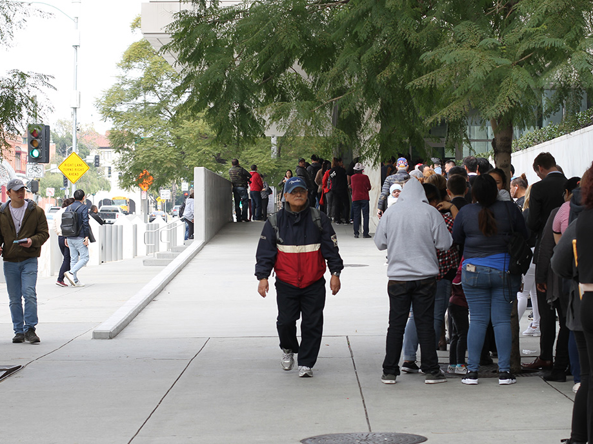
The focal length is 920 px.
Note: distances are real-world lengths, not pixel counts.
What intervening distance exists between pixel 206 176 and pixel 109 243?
4.45 meters

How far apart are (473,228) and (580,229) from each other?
268 cm

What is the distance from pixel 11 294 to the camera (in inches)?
429

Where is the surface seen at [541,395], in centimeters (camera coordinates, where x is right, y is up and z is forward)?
(195, -138, 741)

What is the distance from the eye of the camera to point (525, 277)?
30.8ft

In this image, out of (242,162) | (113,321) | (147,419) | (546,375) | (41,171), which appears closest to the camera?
(147,419)

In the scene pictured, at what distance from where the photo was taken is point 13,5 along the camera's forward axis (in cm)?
969

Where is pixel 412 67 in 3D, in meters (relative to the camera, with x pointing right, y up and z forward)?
(1.30, 1.75, 10.41)

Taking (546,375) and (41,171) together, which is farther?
(41,171)

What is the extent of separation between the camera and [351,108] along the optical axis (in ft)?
35.6

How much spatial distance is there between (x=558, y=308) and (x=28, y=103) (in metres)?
6.01

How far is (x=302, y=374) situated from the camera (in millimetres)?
8397

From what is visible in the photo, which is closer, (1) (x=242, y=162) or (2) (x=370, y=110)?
(2) (x=370, y=110)

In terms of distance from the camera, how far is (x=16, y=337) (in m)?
11.0

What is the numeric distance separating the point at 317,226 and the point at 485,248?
1591 mm

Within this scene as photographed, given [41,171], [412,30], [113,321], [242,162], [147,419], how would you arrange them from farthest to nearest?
[242,162]
[41,171]
[113,321]
[412,30]
[147,419]

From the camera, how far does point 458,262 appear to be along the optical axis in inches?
330

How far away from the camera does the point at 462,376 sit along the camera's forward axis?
8.30 metres

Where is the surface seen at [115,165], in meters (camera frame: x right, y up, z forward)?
(-10.57, 3.32, 53.49)

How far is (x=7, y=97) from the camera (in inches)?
392

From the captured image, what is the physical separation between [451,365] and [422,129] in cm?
415

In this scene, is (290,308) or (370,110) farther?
(370,110)

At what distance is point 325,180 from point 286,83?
1458cm
